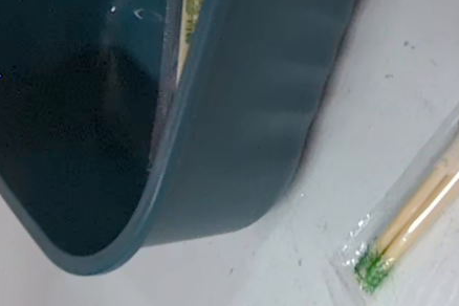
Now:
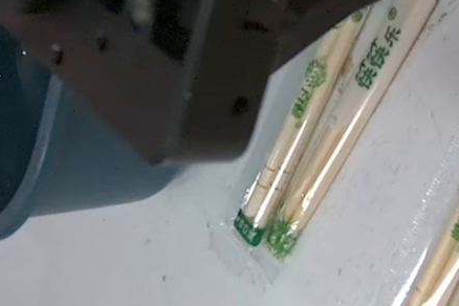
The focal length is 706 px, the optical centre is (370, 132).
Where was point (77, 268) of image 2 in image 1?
[154, 289]
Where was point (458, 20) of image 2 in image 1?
out of view
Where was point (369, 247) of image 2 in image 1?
out of view
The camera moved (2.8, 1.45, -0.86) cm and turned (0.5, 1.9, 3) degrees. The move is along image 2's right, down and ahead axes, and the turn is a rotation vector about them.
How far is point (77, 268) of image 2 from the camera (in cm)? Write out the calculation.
In image 1: (154, 289)
Lens distortion: small, but non-square pixels can throw off triangulation
Depth by eye ≈ 30.2 cm
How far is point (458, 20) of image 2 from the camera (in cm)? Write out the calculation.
In image 1: out of view, so can't triangulate
Depth by eye ≈ 18.9 cm
